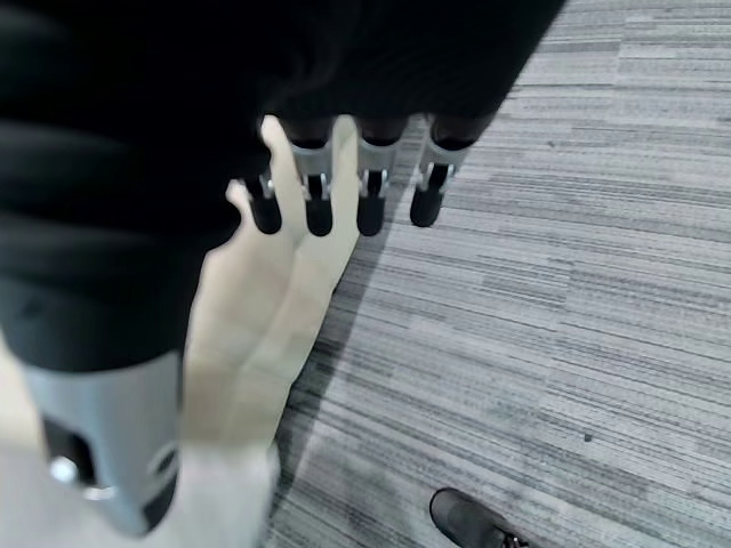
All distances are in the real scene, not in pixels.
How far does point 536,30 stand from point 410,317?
620 millimetres

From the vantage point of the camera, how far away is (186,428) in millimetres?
452

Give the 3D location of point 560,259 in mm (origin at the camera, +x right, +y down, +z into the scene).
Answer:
(370, -55, 631)

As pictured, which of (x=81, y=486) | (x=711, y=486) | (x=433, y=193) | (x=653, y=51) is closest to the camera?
(x=81, y=486)

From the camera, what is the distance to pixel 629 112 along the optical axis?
69.0cm

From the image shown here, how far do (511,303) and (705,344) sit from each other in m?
0.266

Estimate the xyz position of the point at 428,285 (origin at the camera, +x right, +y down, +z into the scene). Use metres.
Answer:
(0.154, -0.010, 0.687)

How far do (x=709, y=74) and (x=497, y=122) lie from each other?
385 mm

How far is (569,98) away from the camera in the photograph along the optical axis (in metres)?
0.743

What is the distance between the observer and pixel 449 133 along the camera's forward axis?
101 millimetres

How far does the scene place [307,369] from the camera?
2.297 ft

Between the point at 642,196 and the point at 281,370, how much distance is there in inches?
27.05

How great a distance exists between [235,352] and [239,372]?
1.41 inches

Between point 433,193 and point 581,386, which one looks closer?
point 433,193

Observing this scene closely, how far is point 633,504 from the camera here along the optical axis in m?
0.482

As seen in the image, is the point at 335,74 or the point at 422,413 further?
the point at 422,413

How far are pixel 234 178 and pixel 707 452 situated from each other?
0.692 m

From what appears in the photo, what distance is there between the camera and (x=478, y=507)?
0.522 metres

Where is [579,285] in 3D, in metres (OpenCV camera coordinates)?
(0.387, -0.009, 0.605)

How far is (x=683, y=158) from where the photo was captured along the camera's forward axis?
628 millimetres

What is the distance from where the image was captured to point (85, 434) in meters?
0.062

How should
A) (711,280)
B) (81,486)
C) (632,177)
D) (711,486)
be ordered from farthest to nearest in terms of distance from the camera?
(632,177), (711,280), (711,486), (81,486)

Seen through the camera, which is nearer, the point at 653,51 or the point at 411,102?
the point at 411,102
